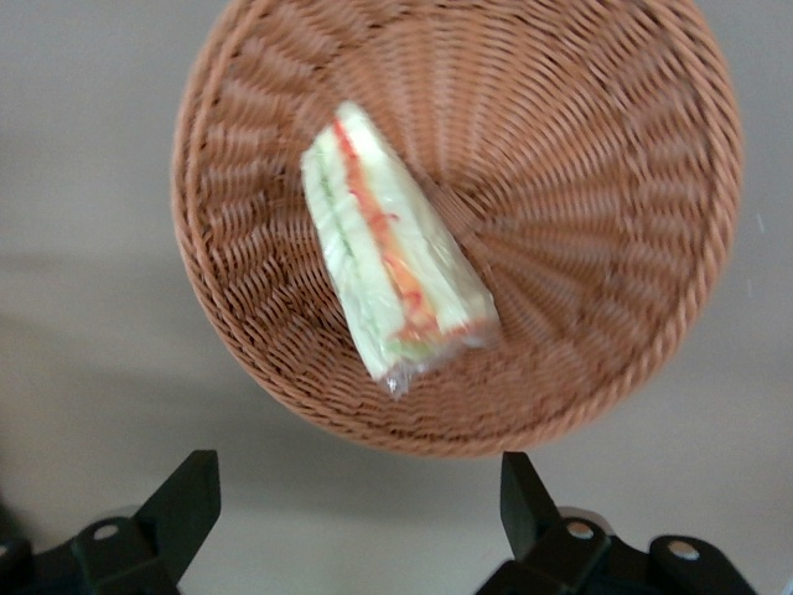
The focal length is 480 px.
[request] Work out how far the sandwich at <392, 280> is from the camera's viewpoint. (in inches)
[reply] Roughly 8in.
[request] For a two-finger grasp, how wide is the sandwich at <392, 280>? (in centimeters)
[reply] I'd estimate 6cm.
